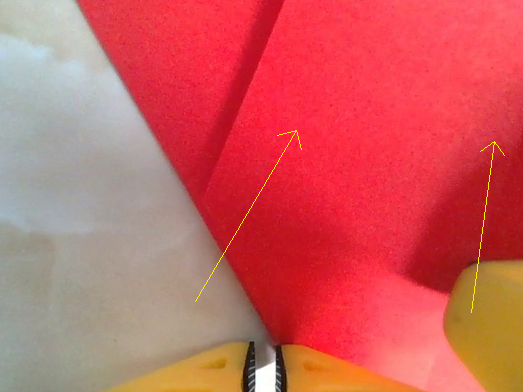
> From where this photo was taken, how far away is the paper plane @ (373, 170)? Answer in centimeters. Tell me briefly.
8 cm from the camera.
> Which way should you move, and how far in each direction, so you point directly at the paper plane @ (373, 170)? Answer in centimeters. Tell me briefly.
It needs 2 cm right and 4 cm up.
